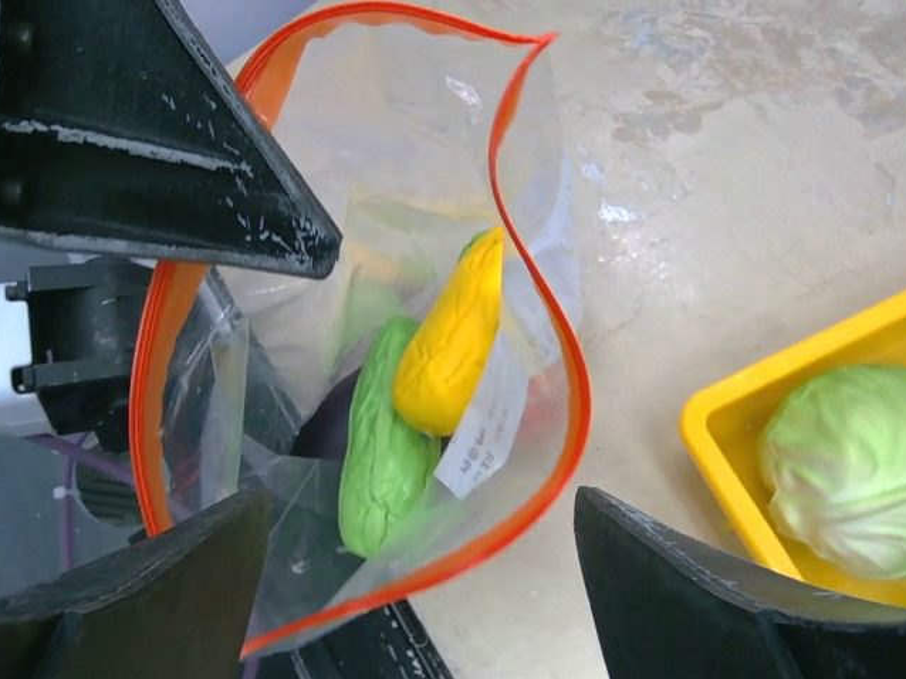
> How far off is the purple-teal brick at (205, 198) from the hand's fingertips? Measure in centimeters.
Not visible.
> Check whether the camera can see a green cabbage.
Yes.
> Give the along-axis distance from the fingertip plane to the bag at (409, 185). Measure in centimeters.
32.9 centimeters.
